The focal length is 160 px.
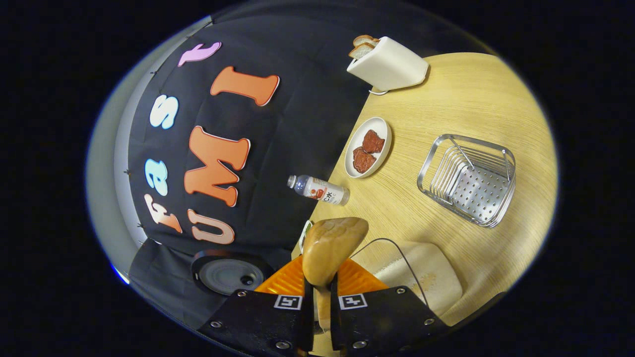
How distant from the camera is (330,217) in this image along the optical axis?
0.561 meters

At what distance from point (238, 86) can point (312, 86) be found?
0.308 metres

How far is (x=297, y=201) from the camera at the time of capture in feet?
2.505

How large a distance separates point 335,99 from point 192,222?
100.9 cm

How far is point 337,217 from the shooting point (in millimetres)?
506

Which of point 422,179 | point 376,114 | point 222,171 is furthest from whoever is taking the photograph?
point 222,171

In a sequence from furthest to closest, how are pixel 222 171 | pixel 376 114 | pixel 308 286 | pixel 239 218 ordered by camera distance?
1. pixel 239 218
2. pixel 222 171
3. pixel 376 114
4. pixel 308 286

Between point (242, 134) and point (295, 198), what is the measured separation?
0.415 metres

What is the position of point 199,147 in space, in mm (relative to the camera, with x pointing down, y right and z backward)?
(-173, -539, -559)

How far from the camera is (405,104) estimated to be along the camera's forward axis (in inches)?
13.01

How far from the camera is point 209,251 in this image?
295mm

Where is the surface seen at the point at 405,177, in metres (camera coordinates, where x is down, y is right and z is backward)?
(-0.009, 0.176, -0.290)

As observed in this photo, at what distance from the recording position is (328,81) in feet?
1.746

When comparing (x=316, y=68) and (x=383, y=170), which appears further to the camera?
(x=316, y=68)

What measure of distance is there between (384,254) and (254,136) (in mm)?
634

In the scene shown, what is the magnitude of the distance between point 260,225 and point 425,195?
0.770 meters

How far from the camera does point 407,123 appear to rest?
31.5 centimetres

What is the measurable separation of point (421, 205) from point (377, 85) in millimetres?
400

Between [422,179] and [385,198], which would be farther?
[385,198]

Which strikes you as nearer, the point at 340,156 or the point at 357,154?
the point at 357,154

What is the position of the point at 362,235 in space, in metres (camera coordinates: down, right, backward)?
(0.036, 0.026, -0.087)

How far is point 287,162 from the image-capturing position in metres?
0.671

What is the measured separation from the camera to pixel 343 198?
47.3 centimetres
